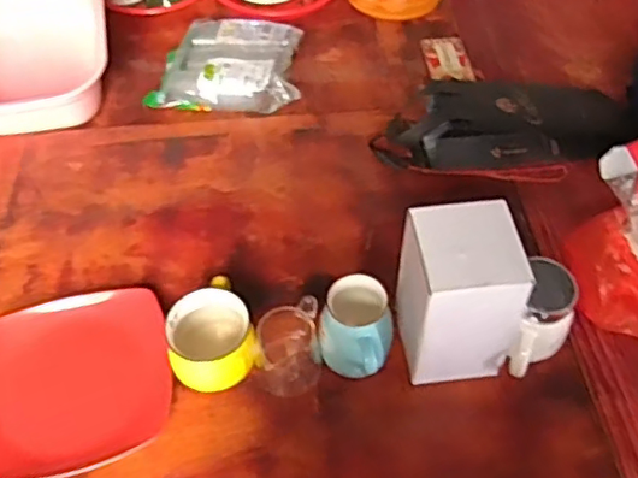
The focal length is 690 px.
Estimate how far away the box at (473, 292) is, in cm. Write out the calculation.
Opposite edges: (466, 201), (466, 380)
Physical size ≈ 19.4 cm
Apparent size = 380 − 201 = 179 px
Depth = focal length × physical size / apparent size = 690 × 19.4 / 179 = 74.8 cm
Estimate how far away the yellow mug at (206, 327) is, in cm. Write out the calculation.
Opposite edges: (214, 277), (214, 393)
Physical size ≈ 13.0 cm
Apparent size = 393 − 277 = 116 px
Depth = focal length × physical size / apparent size = 690 × 13.0 / 116 = 77.3 cm
